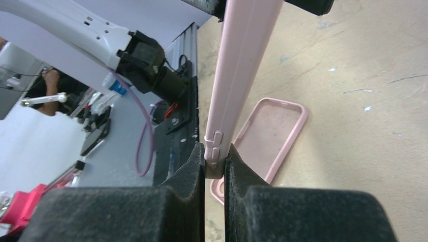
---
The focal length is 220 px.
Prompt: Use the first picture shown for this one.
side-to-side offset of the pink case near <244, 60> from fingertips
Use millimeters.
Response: right: 10

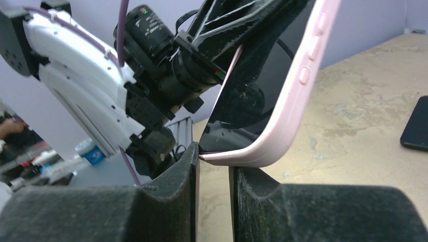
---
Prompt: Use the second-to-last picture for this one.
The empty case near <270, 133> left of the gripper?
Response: no

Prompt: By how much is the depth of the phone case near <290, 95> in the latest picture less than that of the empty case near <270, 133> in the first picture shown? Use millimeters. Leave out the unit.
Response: 200

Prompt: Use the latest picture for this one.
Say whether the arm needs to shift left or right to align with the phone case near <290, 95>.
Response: right

